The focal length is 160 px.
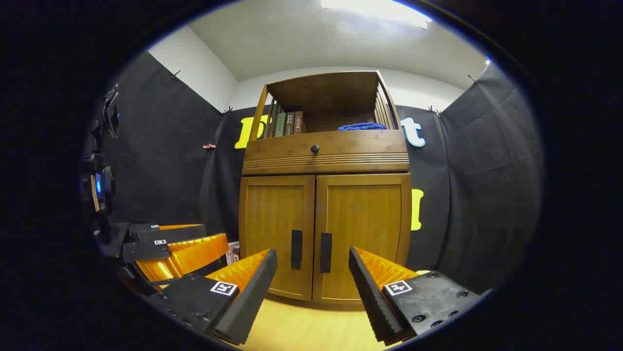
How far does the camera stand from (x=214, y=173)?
3.313 feet

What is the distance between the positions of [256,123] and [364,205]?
1.858ft

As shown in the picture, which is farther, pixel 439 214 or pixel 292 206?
pixel 439 214

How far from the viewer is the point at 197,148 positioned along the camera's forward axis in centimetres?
88.6

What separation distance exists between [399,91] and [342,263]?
1.856m

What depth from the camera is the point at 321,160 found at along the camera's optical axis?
18.24 inches

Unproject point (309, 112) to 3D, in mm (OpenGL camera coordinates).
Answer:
(-21, 489, -933)

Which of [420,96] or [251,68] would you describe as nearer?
[420,96]

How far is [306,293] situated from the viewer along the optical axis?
39.6 cm

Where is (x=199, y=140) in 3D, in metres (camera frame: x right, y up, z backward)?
(-0.833, 0.324, -0.905)

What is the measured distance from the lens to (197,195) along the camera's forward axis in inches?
34.38

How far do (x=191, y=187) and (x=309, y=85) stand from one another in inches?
40.34

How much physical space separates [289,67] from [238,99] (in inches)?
35.88

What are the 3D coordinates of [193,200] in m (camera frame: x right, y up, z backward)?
(-0.809, -0.160, -0.830)

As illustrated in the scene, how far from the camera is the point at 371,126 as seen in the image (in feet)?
1.694

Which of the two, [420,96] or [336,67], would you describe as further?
[336,67]

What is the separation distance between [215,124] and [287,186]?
3.584ft

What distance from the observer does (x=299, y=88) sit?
71.5cm

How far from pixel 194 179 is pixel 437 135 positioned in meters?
1.856

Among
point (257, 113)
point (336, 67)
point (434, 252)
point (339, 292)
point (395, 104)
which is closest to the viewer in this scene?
point (339, 292)

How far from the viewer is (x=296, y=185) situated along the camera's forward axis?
18.35 inches

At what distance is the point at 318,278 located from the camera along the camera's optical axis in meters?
0.395

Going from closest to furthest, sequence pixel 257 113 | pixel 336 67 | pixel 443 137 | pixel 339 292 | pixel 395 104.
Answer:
pixel 339 292
pixel 257 113
pixel 443 137
pixel 395 104
pixel 336 67
